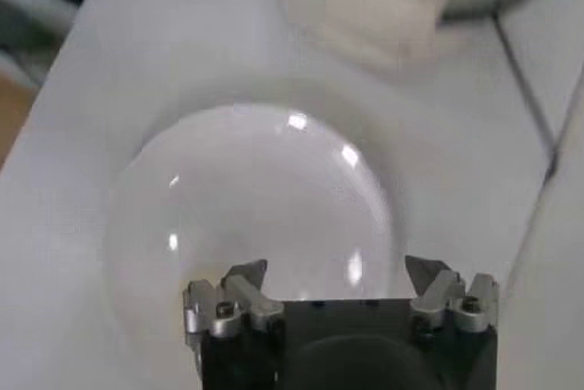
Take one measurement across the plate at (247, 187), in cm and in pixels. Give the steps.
Physical size ≈ 30.7 cm
Edges: (109, 292), (366, 167)
Apparent size = √((366 − 109)² + (292 − 167)²) = 286 px
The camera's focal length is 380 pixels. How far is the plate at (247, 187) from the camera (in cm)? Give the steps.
Distance from the camera = focal length × physical size / apparent size = 380 × 30.7 / 286 = 40.8 cm
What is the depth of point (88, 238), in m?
0.404
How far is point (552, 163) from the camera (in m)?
0.496
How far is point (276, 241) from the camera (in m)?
0.434
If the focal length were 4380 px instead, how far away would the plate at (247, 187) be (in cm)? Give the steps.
Distance from the camera = focal length × physical size / apparent size = 4380 × 30.7 / 286 = 470.2 cm
